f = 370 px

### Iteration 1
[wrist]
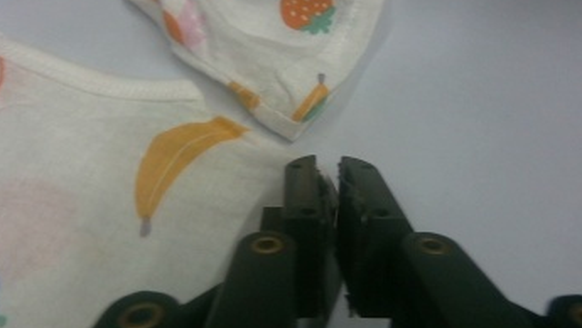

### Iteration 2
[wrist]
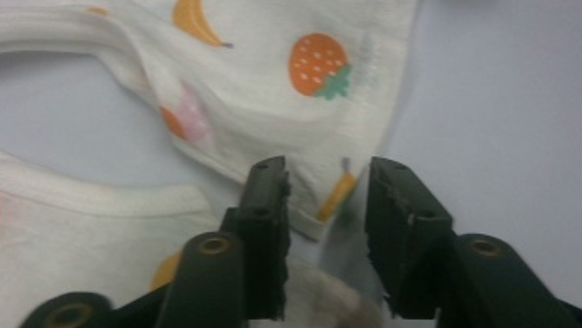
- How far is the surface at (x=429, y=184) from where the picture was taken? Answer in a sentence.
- I'd say 0.115 metres.
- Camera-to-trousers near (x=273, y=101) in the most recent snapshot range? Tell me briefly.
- Roughly 0.130 metres.
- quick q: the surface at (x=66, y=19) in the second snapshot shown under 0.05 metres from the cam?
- no
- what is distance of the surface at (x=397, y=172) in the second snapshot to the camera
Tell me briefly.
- Estimated at 0.085 metres.
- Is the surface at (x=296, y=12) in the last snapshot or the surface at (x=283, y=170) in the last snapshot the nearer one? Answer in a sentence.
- That would be the surface at (x=283, y=170) in the last snapshot.
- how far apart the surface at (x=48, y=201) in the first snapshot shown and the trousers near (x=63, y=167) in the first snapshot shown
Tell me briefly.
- Around 0.012 metres, point to point.
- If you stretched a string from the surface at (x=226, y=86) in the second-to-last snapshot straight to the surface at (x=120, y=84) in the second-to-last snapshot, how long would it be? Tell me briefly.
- Straight line: 0.039 metres.
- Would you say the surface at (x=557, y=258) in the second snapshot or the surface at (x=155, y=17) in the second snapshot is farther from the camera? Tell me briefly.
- The surface at (x=155, y=17) in the second snapshot.
